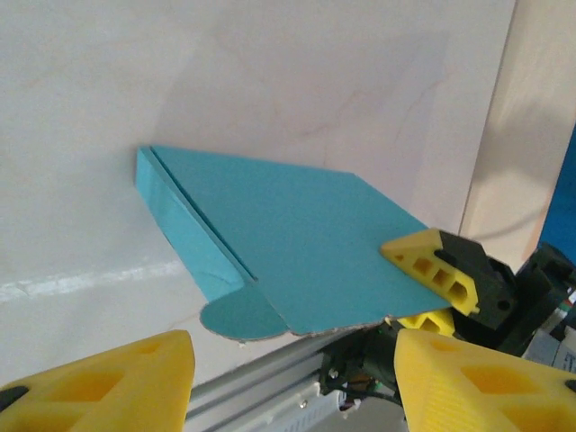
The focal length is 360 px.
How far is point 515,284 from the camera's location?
20.6 centimetres

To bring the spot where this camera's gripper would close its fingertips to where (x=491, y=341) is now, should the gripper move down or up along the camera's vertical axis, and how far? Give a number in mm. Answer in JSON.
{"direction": "down", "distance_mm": 37}

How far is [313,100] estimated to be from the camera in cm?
30.9

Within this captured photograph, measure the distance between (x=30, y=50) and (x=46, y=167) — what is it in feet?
0.183

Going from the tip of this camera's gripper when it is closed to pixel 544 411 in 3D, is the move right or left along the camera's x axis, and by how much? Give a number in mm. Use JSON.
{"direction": "right", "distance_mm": 41}

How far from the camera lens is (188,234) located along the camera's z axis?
0.586ft

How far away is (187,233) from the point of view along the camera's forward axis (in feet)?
0.588

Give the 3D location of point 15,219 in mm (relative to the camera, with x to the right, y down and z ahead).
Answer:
(-139, 2, 178)

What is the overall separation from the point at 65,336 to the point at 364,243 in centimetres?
19.1

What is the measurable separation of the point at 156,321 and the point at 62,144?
135 mm

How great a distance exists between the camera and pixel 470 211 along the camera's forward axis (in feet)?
2.308

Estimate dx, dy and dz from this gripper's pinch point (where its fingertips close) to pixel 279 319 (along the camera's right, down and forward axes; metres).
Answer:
(-0.005, 0.005, 0.041)

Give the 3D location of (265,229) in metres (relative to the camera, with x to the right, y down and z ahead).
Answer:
(-0.012, 0.008, 0.190)

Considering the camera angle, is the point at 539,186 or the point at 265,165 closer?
the point at 265,165

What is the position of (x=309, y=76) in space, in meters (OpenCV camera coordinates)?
(0.017, -0.117, 0.298)

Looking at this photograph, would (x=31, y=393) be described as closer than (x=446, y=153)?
Yes

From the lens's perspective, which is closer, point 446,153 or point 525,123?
point 446,153

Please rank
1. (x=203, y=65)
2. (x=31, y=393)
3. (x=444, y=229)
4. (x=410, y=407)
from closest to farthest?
(x=31, y=393) < (x=410, y=407) < (x=203, y=65) < (x=444, y=229)

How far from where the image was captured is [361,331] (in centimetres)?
47.4

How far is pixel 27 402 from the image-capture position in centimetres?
6.0

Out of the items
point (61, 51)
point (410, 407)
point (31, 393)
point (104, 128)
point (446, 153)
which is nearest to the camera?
point (31, 393)

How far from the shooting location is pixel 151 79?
209mm

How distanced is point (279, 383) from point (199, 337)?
0.468 feet

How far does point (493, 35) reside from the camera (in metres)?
0.556

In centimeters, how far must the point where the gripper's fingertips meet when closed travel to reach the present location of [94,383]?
4.7

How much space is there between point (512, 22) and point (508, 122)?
17.0 cm

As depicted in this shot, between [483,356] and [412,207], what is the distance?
453 millimetres
